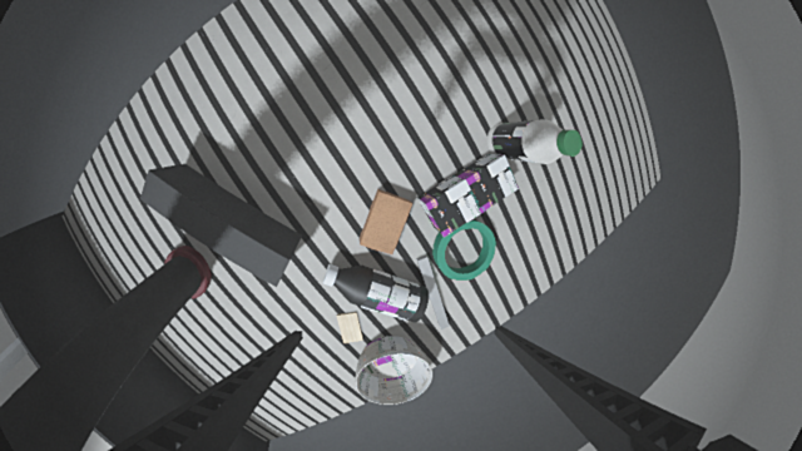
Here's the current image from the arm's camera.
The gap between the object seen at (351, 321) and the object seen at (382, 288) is 4cm.
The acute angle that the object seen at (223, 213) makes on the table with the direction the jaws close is 33 deg.
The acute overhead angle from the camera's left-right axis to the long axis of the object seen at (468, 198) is 30 deg.
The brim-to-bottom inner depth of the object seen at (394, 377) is 6cm.
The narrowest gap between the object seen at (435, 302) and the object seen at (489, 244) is 1cm.
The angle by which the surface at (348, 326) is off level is 0 deg.
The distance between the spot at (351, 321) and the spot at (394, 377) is 17cm.
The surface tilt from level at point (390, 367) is 0 deg.
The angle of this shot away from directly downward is 19 deg.
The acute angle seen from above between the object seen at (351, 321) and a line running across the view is 84 deg.
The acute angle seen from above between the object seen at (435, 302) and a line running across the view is 72 deg.
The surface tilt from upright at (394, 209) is 90 deg.
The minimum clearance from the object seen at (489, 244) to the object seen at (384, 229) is 6cm.
